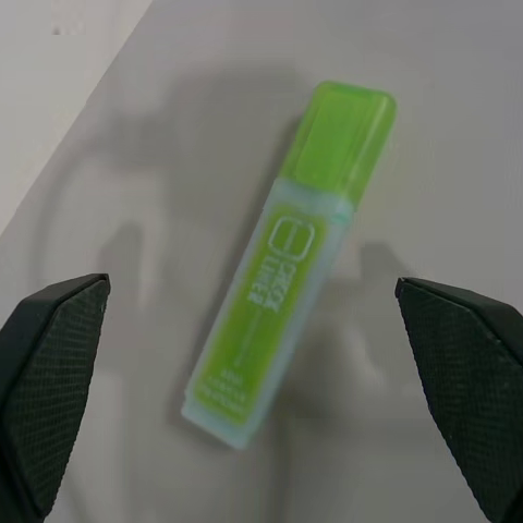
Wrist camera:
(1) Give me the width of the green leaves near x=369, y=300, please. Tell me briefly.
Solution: I can't find the green leaves in this picture.
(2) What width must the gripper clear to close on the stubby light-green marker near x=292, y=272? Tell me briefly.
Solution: My estimate is 2.4cm.
